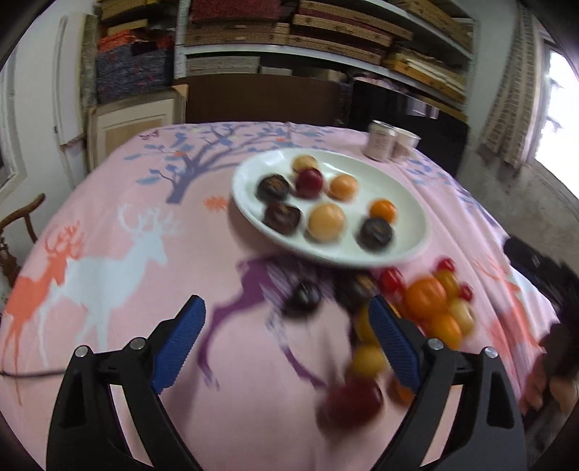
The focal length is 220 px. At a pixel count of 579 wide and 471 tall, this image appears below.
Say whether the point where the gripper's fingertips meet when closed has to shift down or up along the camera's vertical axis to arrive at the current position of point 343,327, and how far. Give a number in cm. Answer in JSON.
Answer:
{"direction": "down", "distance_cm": 3.9}

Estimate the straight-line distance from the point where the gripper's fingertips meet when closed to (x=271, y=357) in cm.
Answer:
5.5

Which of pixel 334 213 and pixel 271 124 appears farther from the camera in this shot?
pixel 271 124

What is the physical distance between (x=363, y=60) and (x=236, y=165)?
44.68 inches

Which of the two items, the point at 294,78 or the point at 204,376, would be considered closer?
the point at 204,376

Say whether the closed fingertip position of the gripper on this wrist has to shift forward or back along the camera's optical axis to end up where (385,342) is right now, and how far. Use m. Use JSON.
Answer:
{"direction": "back", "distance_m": 0.043}

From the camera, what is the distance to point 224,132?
48.5cm

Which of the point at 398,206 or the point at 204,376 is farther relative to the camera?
the point at 398,206

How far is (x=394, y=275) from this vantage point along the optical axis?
186 millimetres

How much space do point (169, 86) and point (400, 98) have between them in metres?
1.275

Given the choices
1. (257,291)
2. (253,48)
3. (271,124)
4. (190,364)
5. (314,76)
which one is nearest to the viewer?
(190,364)

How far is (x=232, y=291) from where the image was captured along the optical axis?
184 millimetres

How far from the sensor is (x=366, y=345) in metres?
0.144

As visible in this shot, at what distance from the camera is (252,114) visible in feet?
3.361

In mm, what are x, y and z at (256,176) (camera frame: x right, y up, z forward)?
(-40, 84, 293)

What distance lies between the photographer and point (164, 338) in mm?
73

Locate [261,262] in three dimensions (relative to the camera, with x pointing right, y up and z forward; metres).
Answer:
(-0.024, -0.022, 0.213)

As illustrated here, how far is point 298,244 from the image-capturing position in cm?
18.2

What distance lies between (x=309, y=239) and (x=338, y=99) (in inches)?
44.43

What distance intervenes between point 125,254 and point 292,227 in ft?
0.586

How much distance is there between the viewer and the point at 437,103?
38.53 inches

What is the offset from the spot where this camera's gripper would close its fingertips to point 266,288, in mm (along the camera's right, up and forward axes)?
(-17, -9, 61)

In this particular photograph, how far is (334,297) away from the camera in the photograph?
19.2cm

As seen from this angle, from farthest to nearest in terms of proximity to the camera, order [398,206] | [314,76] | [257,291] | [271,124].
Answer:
1. [314,76]
2. [271,124]
3. [398,206]
4. [257,291]

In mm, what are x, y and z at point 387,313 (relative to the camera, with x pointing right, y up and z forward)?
(48, -35, 93)

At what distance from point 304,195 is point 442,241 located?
217 mm

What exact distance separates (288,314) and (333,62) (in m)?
1.355
